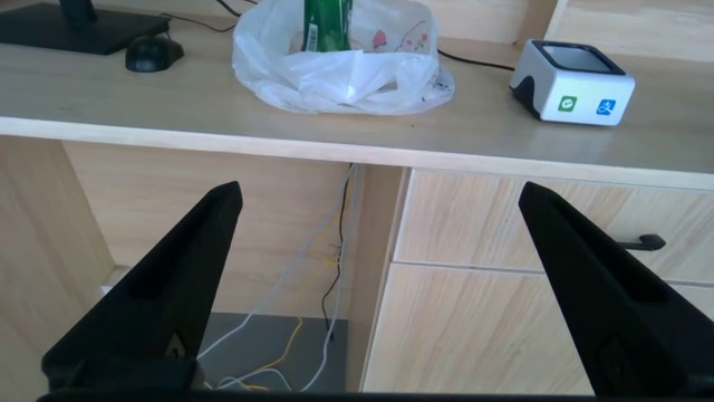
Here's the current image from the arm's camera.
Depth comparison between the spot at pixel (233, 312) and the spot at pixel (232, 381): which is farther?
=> The spot at pixel (233, 312).
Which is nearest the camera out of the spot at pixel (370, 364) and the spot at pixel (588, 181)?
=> The spot at pixel (588, 181).
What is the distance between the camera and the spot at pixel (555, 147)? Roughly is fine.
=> Around 35 centimetres.
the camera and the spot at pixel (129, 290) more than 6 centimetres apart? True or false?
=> True.
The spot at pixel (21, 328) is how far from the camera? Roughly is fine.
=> Around 78 centimetres.
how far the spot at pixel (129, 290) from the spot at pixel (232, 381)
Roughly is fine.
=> Around 113 centimetres.
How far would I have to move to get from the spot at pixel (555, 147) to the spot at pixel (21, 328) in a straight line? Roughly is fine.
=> Around 107 centimetres.
